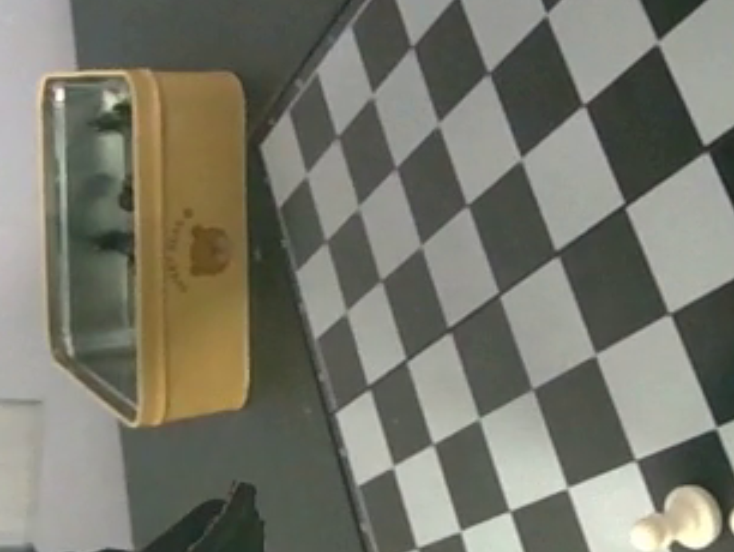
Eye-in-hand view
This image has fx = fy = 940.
1. distance camera the spot at (101, 6)
Answer in a sentence.
The camera is 685 mm from the spot at (101, 6).
2. Guess how far the spot at (689, 80) is from the lens. Answer in a sentence.
That's 228 mm.
3. Distance from the spot at (653, 226) to the spot at (221, 255)? Tell me briefly.
Around 294 mm, point to point.
